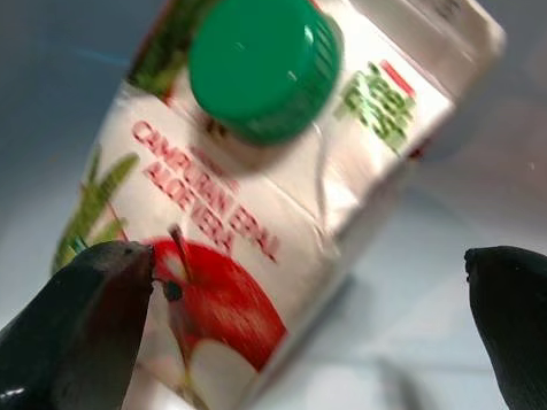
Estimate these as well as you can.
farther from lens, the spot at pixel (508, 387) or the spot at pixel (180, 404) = spot at pixel (180, 404)
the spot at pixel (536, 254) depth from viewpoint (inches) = 3.5
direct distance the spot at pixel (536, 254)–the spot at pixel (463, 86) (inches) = 1.4
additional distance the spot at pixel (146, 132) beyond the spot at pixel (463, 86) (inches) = 0.8
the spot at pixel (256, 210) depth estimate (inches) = 3.9
